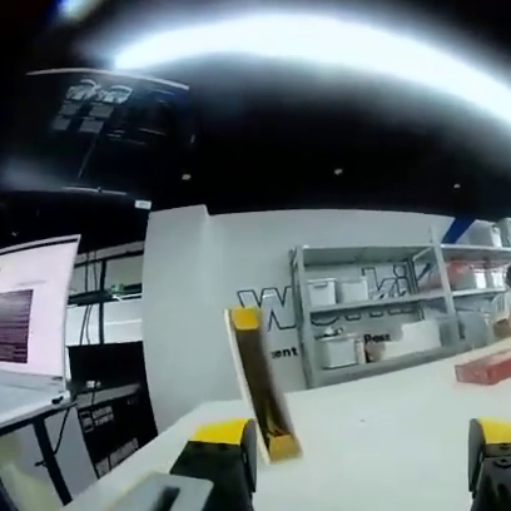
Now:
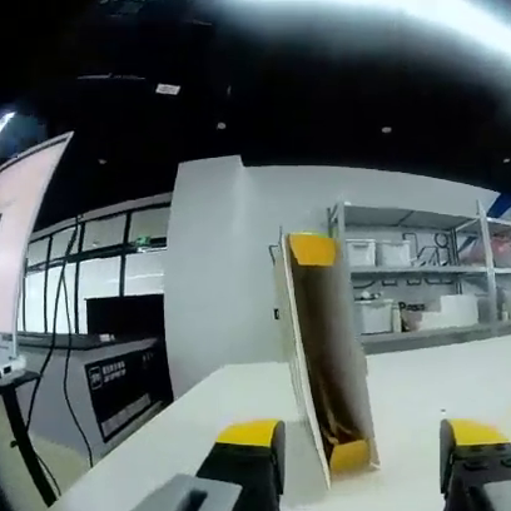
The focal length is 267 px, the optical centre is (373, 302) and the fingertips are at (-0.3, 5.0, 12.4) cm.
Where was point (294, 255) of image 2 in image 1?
[234, 322]
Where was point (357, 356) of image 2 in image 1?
[280, 390]
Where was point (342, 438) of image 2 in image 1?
[276, 435]
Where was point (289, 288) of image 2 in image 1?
[233, 347]
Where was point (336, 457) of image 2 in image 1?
[272, 447]
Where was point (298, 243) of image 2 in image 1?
[236, 314]
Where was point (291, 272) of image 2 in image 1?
[234, 334]
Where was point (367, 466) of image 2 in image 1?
[297, 456]
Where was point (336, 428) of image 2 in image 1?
[273, 429]
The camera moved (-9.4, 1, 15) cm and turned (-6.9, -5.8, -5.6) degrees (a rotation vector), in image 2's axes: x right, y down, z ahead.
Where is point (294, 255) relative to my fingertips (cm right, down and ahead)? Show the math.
In image 1: (234, 322)
Lens distortion: too large to triangulate
Depth by eye ~ 22.2 cm
Right of the camera ~ -6.8 cm
Down from the camera ~ -4.0 cm
From the fingertips = (right, down, depth) - fingertips = (-6.8, -4.0, 22.2) - (-0.3, 5.0, 12.4) = (-6.5, -9.0, 9.8) cm
Is that point where the fingertips would close? no
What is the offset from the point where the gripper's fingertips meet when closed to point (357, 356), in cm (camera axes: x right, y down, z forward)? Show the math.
In image 1: (280, 390)
Lens distortion: too large to triangulate
Depth by eye ~ 23.8 cm
Right of the camera = (x - centre x) * depth / focal length = (357 - 373) * 23.8 / 267 = -1.4 cm
Down from the camera = (y - centre y) * depth / focal length = (356 - 302) * 23.8 / 267 = 4.8 cm
From the fingertips = (right, down, depth) - fingertips = (-1.4, 4.8, 23.8) - (-0.3, 5.0, 12.4) = (-1.1, -0.2, 11.4) cm
Is that point where the fingertips would close? no
